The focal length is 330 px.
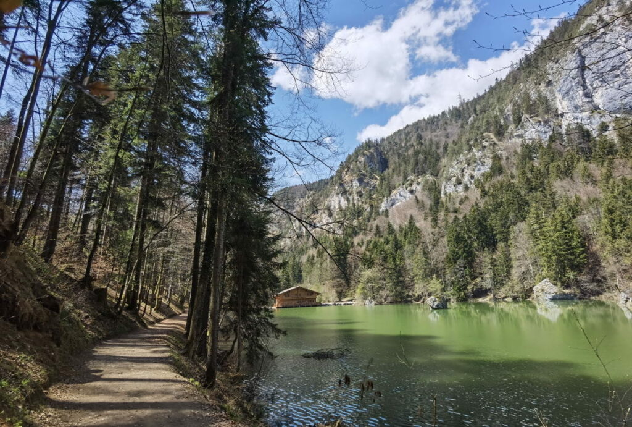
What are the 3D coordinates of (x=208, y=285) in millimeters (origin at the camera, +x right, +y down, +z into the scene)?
(-3310, 2213, 10055)

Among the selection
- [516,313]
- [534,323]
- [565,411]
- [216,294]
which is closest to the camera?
[216,294]

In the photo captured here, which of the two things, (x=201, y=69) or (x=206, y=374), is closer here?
(x=201, y=69)

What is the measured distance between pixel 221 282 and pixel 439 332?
19.9 metres

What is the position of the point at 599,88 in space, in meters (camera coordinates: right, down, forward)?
(2.33, -1.03, 2.68)

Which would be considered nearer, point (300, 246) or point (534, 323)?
point (300, 246)

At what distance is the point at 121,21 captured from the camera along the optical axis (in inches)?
253

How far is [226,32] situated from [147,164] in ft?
26.3

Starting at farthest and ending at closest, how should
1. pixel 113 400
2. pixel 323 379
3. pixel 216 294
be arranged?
pixel 323 379, pixel 216 294, pixel 113 400

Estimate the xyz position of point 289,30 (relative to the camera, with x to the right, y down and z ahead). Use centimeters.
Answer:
(-28, -197, 352)

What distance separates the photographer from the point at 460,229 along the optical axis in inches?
2734

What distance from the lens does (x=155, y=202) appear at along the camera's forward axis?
14125 mm

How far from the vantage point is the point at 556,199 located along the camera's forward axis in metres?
60.6

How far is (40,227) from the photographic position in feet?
48.6

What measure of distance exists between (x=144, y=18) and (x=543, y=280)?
5796cm

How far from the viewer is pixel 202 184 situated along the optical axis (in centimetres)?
643

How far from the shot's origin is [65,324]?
7.71 metres

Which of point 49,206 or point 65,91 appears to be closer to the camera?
point 65,91

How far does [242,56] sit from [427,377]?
13.2 m

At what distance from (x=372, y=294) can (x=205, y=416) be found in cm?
6258

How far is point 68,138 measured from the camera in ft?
36.6

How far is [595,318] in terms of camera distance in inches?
1059

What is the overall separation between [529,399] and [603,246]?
4371 cm
